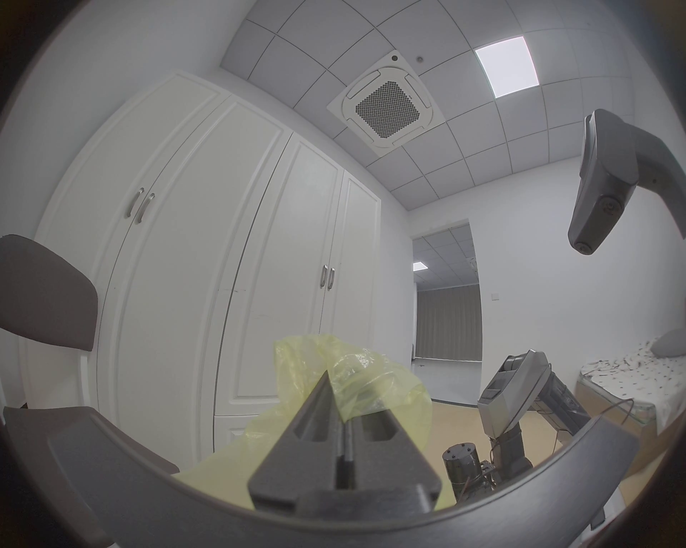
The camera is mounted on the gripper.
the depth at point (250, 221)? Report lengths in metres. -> About 0.658 metres.
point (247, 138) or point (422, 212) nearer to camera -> Point (247, 138).
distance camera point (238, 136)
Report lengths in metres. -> About 0.638 metres.
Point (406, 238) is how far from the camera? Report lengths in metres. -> About 2.821 metres.
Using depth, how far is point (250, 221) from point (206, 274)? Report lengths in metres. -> About 0.262 metres.
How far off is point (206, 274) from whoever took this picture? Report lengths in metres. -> About 0.524 metres.
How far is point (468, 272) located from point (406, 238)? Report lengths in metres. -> About 3.712 metres.
